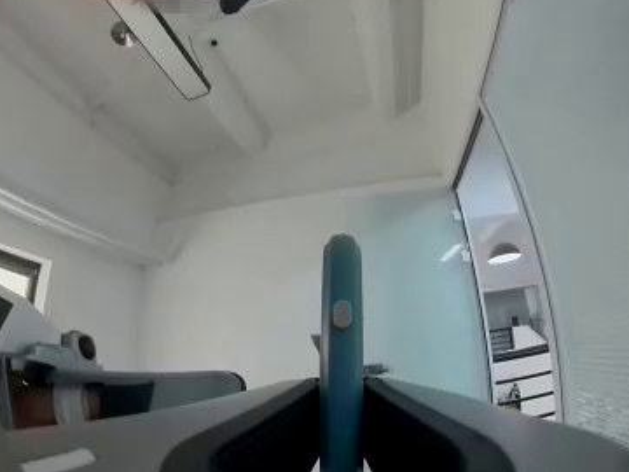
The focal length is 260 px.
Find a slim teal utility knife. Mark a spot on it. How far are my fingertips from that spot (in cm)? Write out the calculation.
Where the fingertips would meet: at (331, 374), depth ≈ 10.7 cm
Slim teal utility knife: at (341, 371), depth ≈ 9.2 cm
Ahead = object depth − fingertip depth = 9.2 − 10.7 = -1.5 cm
Right of the fingertips ≈ 0.5 cm
Down from the fingertips ≈ -0.9 cm
Total distance = √(ahead² + right² + down²) = √((-1.5)² + 0.5² + (-0.9)²) = 1.8 cm
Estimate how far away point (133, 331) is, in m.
2.226
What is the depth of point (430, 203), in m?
2.124
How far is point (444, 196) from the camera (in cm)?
212.8
